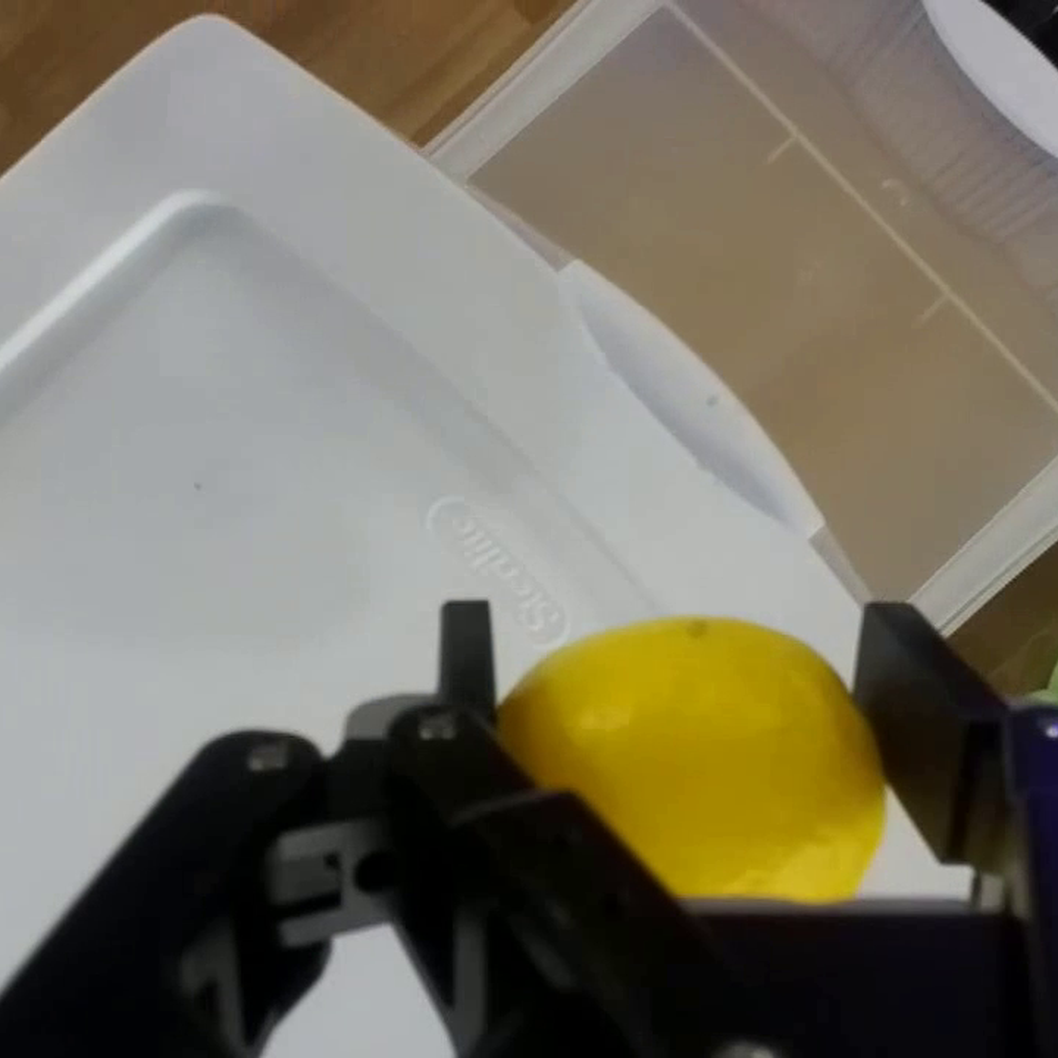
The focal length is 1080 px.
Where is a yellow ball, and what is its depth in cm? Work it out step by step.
Position in the image: (686, 717)
Edge pixels: (580, 641), (864, 869)
Apparent size = sqrt((864 - 580)^2 + (869 - 641)^2) = 364 px
Physical size: about 5.1 cm
Distance = focal length * physical size / apparent size = 1080 * 5.1 / 364 = 15.1 cm
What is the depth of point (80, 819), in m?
0.231
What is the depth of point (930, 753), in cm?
14.1
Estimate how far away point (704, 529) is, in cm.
22.8
